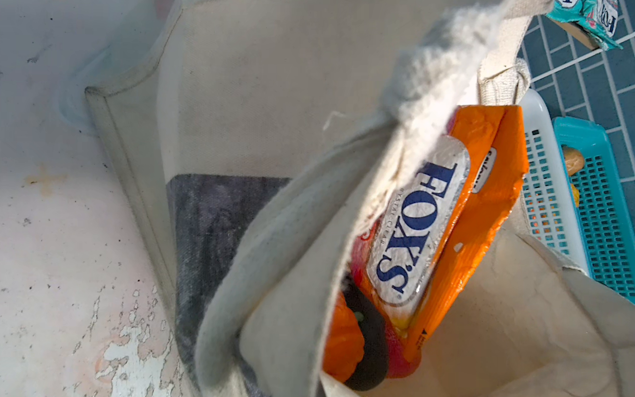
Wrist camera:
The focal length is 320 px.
depth of point (584, 33)
A: 464 mm
B: 311 mm
Answer: A
Compute the depth of point (547, 227) in camera coordinates.
A: 504 mm
B: 263 mm
Answer: A
Is point (33, 119) more distant from the camera than 400 mm?
A: Yes
B: No
Answer: B
